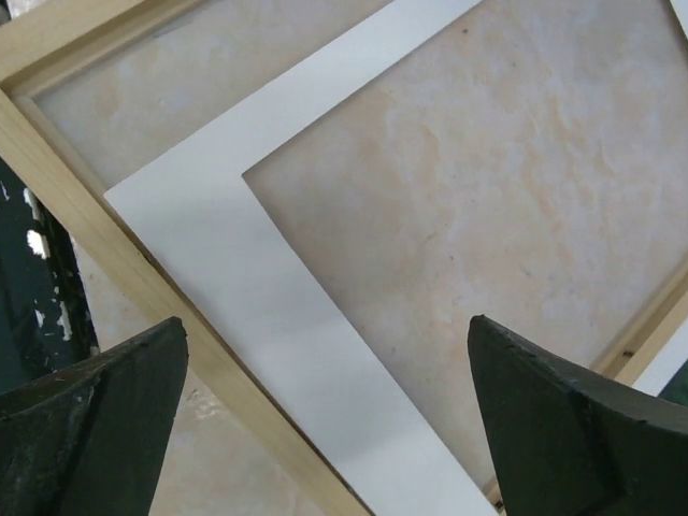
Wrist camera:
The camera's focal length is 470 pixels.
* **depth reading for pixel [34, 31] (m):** 0.168
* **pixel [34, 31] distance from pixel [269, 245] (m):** 0.120
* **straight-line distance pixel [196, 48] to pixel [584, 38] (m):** 0.235
